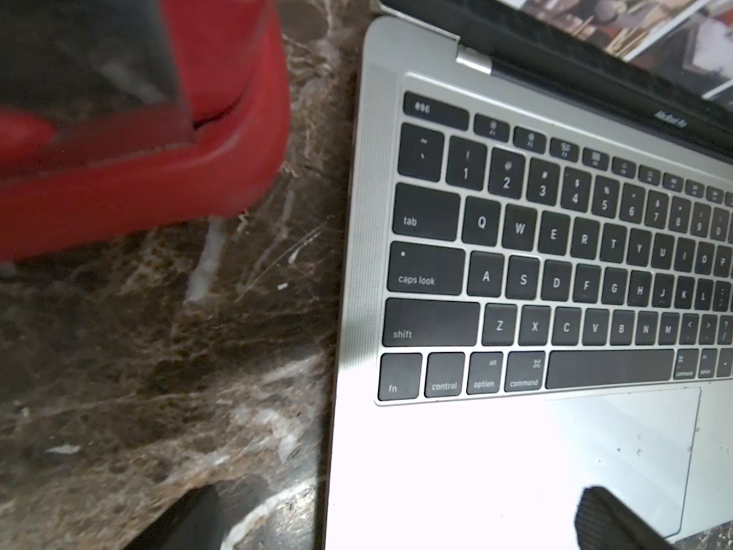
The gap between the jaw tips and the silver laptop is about 0.163 m.
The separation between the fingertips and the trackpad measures 0.148 m.
